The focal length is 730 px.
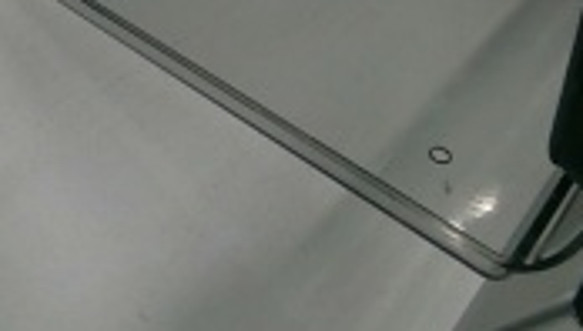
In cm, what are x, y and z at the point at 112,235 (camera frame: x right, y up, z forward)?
(-3.0, -1.2, 12.0)

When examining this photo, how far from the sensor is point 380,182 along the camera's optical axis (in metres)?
0.147

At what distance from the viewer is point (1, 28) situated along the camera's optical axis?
0.128 meters

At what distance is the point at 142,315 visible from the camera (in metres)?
0.117

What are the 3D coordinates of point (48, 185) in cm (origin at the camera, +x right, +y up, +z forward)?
(-4.1, -0.4, 11.9)

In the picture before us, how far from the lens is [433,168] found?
0.505ft

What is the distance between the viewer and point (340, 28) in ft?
0.529

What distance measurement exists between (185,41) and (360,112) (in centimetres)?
3.9

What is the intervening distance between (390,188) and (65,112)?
64mm

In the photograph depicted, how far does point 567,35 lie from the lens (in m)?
0.189

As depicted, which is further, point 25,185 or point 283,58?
point 283,58

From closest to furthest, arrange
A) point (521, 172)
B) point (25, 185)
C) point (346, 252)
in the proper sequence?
point (25, 185) → point (346, 252) → point (521, 172)

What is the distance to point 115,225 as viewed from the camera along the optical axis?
0.121m

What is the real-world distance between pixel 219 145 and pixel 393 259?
0.125ft

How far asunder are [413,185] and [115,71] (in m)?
0.062

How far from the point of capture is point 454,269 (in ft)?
0.475

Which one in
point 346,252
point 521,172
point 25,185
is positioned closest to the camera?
point 25,185

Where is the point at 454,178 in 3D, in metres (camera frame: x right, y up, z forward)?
(0.032, -0.002, 0.155)

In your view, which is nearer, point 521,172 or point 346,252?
point 346,252

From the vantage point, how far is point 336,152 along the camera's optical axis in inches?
5.76

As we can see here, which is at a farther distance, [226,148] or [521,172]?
[521,172]

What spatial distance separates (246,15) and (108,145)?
45 mm
